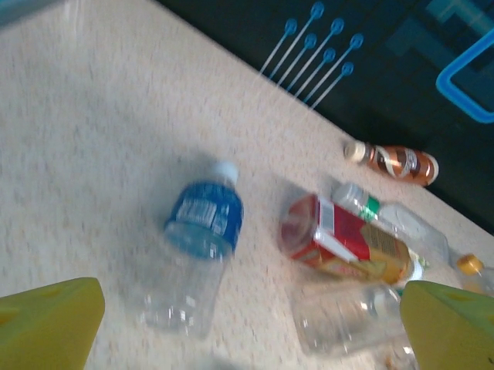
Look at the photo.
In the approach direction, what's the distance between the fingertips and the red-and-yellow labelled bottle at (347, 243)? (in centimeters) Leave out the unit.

17.7

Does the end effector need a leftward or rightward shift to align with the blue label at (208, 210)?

left

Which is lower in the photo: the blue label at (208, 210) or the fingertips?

The fingertips

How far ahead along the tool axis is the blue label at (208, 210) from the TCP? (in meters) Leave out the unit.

0.140

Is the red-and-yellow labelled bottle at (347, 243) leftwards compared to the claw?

No

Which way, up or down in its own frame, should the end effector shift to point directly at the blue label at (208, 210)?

down

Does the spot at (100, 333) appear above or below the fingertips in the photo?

Below

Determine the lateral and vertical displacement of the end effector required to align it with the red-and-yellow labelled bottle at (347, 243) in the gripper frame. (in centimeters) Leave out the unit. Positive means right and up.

(9.7, -11.7)

